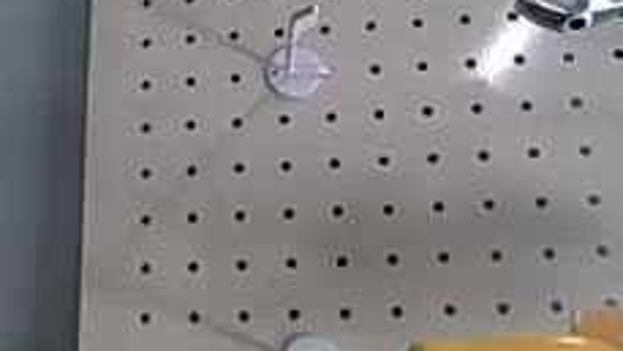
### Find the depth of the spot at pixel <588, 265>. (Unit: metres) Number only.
0.354

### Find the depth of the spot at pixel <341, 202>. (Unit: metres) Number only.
0.355

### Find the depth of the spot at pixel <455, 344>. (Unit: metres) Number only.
0.251

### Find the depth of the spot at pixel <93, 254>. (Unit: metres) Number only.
0.345

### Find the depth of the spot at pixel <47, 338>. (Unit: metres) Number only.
0.376

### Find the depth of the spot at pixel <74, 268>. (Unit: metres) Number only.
0.382

